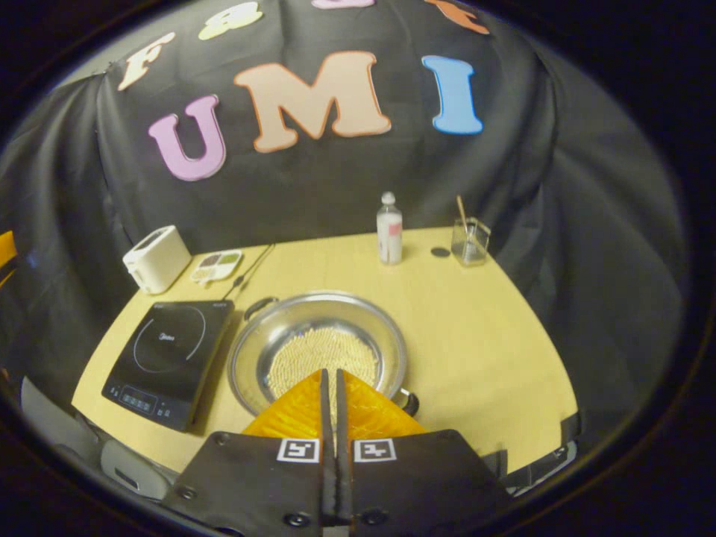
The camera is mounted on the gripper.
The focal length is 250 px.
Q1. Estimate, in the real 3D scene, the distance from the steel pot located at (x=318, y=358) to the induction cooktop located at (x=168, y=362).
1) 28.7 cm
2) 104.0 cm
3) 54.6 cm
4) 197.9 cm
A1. 1

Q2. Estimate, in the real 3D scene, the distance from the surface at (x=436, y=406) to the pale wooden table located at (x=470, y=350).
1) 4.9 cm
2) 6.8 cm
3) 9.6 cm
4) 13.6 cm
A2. 4

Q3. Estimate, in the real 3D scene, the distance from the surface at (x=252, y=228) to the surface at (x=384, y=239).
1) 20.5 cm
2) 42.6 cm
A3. 2

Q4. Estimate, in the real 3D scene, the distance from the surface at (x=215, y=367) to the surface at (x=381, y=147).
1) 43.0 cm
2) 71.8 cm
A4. 2

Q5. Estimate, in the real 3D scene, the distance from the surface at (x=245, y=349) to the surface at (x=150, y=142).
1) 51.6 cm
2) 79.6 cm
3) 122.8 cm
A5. 2

